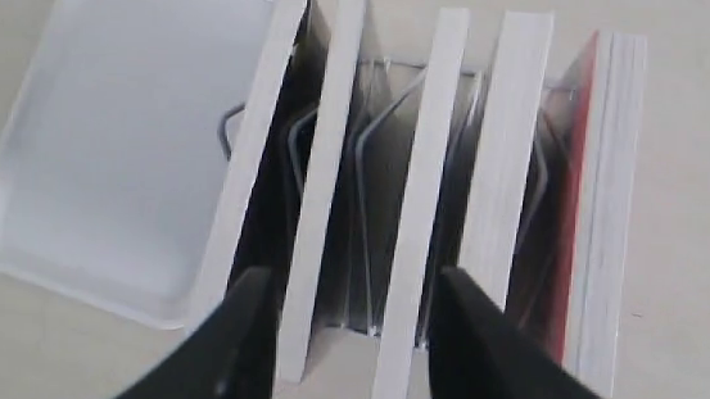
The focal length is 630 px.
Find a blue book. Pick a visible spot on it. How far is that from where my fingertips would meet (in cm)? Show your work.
Where the fingertips would meet: pixel (358, 314), depth ≈ 12.0 cm
Blue book: pixel (423, 198), depth ≈ 22.1 cm
Ahead = object depth - fingertip depth = 22.1 - 12.0 = 10.1 cm
Right of the fingertips ≈ 2.2 cm
Down from the fingertips ≈ -1.4 cm
Distance = √(ahead² + right² + down²) = √(10.1² + 2.2² + (-1.4)²) = 10.4 cm
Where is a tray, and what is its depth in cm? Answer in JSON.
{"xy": [107, 121], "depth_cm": 47.1}
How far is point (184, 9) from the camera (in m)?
0.479
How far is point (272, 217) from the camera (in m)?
0.258
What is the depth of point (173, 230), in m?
0.448
